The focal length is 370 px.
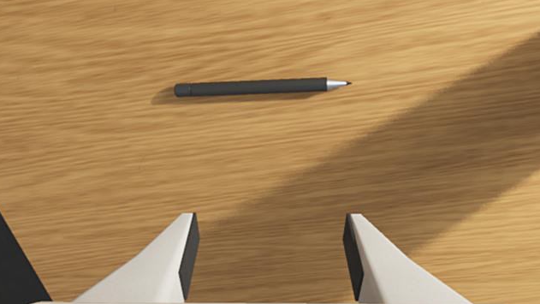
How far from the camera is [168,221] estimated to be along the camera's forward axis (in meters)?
0.27

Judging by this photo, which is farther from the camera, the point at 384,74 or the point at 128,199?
the point at 128,199

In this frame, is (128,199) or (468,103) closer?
(468,103)

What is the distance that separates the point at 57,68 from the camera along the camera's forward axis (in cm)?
21.7

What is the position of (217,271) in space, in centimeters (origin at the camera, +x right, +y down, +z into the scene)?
(-4.0, 9.1, 28.6)

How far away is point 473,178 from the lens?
0.24 metres

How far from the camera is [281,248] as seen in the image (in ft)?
0.90

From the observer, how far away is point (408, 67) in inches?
8.31

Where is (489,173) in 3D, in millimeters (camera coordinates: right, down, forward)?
(142, 14, 241)

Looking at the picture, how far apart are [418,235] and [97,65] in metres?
0.24

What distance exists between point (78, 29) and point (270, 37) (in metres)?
0.11

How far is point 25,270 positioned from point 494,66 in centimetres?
146.1

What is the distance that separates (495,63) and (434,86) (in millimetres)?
34

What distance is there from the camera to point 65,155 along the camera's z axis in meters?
0.24

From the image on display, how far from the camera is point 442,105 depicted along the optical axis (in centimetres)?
22.1

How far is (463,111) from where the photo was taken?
22.2 cm

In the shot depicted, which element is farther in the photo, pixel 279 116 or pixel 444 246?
pixel 444 246
